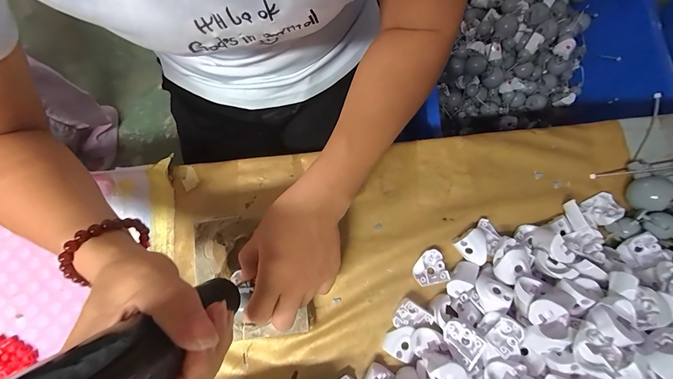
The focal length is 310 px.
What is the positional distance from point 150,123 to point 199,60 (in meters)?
0.998

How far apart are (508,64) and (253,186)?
57.1cm

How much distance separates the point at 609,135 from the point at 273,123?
393 millimetres

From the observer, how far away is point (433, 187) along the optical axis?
1.102 feet

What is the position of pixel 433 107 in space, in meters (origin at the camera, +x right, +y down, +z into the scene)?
(0.159, -0.133, 0.507)

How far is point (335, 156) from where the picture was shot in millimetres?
256

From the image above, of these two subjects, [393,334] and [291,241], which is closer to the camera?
[291,241]

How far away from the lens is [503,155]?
1.116ft

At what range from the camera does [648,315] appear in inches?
9.87

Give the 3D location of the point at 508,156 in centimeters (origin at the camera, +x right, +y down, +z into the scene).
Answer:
(18.9, -3.6, 34.0)

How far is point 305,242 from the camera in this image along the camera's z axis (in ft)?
0.782

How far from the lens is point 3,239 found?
0.332 metres

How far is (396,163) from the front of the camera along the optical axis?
1.125ft

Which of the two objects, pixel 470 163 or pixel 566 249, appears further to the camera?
pixel 470 163

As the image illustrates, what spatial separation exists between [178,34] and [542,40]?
0.646 metres

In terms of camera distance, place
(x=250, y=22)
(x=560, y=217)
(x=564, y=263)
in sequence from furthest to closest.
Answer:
(x=560, y=217) → (x=564, y=263) → (x=250, y=22)

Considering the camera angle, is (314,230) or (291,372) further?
(291,372)

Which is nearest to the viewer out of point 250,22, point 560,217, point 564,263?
point 250,22

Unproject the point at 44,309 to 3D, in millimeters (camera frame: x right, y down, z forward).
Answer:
(-300, 123, 317)

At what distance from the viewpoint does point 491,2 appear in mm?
591

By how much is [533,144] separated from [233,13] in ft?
1.079

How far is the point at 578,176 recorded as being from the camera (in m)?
0.342

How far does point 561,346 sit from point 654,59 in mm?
653
